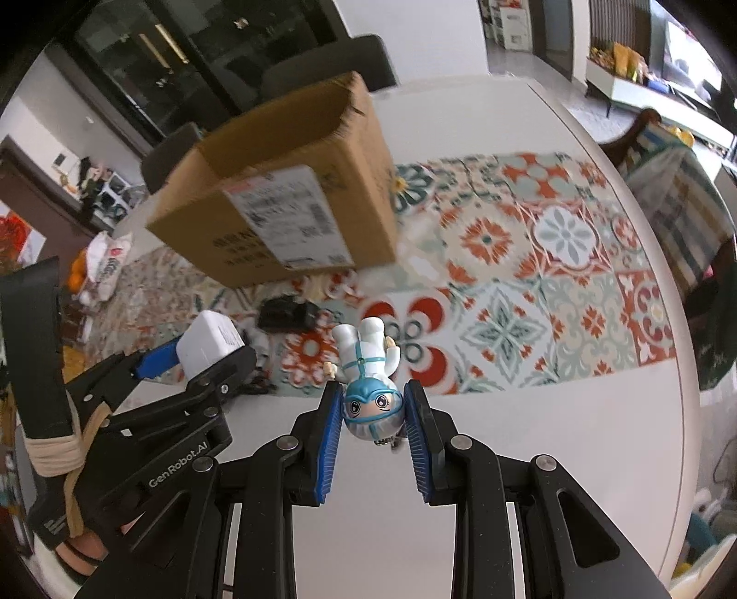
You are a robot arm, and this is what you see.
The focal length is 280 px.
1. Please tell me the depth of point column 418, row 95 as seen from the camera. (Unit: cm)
The range from the camera to point column 418, row 95 is 41.5 cm.
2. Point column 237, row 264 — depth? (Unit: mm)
Looking through the camera, point column 237, row 264 is about 282 mm away.
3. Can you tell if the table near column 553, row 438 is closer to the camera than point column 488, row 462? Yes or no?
no
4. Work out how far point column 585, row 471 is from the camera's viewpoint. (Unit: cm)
The camera is separated from point column 585, row 471 by 16.2 cm.
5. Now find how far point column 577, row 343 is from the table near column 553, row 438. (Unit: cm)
Straight-line distance, the table near column 553, row 438 to point column 577, row 343: 8.5 cm.
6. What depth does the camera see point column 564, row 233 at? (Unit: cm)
In this image, the depth of point column 564, row 233 is roughly 24.1 cm.
